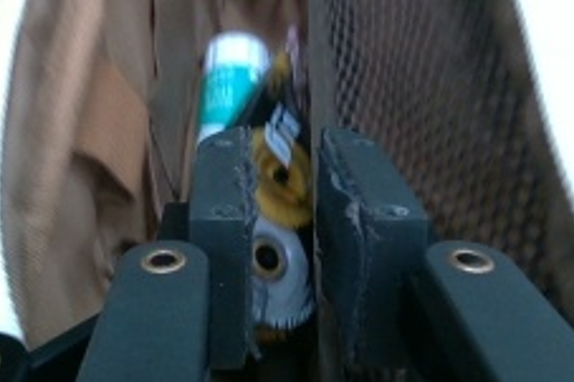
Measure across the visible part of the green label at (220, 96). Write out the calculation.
Real span ≈ 1.5 cm
Opposite edges: (203, 96), (246, 96)
Apparent span = 246 - 203 = 43 px
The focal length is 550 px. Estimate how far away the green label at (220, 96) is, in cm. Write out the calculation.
Depth = focal length × real span / apparent span = 550 × 1.5 / 43 = 19.2 cm
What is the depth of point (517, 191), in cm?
10.7
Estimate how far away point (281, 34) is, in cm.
23.0
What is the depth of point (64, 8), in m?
0.107
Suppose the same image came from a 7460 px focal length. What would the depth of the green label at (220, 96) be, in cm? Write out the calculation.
Depth = focal length × real span / apparent span = 7460 × 1.5 / 43 = 260.2 cm
